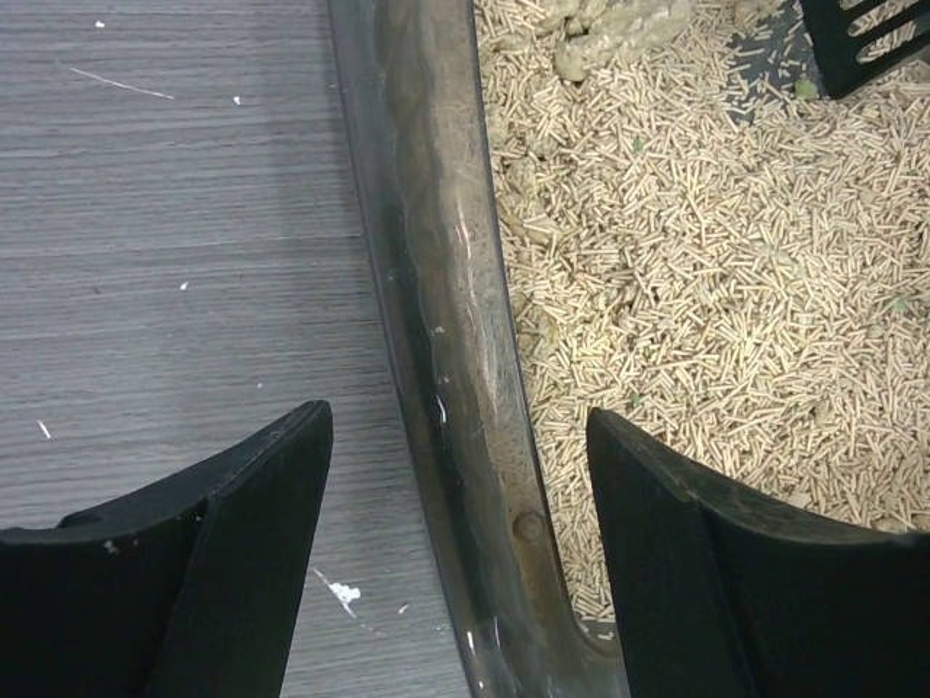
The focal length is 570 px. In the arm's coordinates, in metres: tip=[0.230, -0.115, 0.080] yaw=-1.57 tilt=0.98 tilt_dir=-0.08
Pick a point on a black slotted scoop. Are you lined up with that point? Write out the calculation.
Black slotted scoop: pixel (847, 71)
Where the gripper would land if lowered straight down: (456, 416)
Error right in the image ≈ 0.154 m
Error up in the image ≈ 0.132 m
Image right, in the arm's axes = (cos(yaw), sin(yaw)) = (cos(-1.57), sin(-1.57)) = (0.001, -1.000)
Image up, in the arm's axes = (-sin(yaw), cos(yaw)) = (1.000, 0.001)
Move = error right × image right + error up × image up = 0.154 × (0.001, -1.000) + 0.132 × (1.000, 0.001) = (0.132, -0.154) m
Goal = tip + move = (0.230, -0.115) + (0.132, -0.154) = (0.362, -0.269) m
Distance to move = √(0.132² + (-0.154)²) = 0.203 m
Lined up (within 0.02 m)? 0.203 ≥ 0.02, so no
